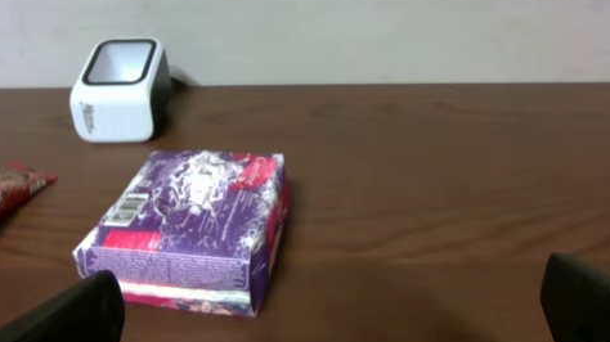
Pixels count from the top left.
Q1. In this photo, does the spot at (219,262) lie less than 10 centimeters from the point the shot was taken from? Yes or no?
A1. no

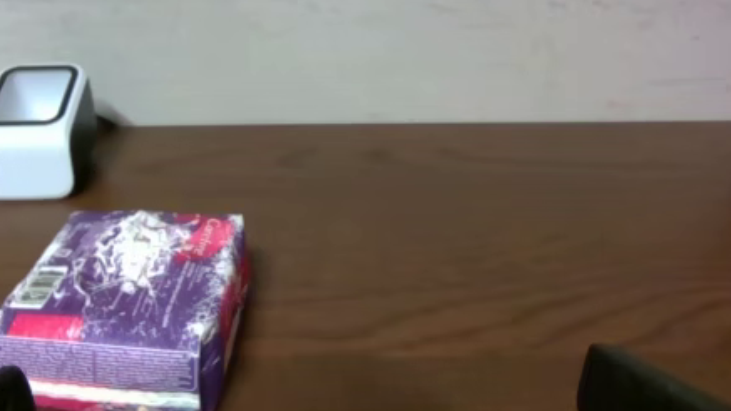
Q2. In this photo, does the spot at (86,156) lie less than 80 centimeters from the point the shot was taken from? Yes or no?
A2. yes

